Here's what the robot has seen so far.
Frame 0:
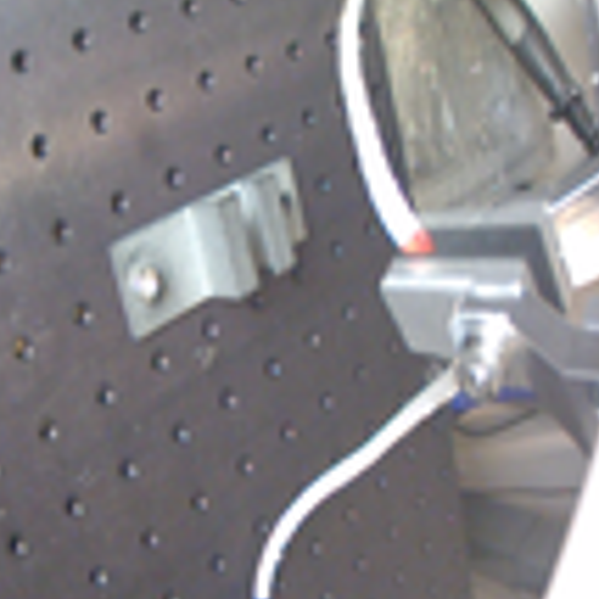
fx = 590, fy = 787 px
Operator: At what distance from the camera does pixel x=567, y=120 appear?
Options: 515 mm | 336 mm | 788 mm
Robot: 515 mm
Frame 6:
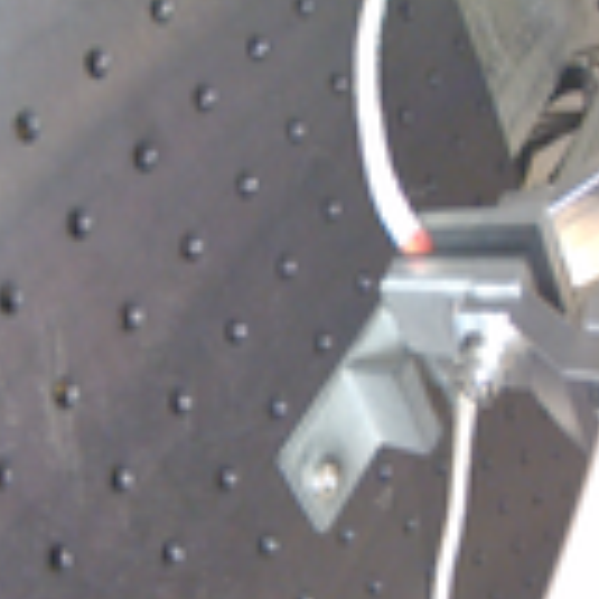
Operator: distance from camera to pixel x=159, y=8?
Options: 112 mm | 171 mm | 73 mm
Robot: 171 mm
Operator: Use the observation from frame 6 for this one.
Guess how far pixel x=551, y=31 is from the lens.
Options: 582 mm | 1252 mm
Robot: 582 mm
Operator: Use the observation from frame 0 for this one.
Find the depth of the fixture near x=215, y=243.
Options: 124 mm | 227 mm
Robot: 227 mm
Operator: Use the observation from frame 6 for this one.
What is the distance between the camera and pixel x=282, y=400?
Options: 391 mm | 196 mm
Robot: 196 mm
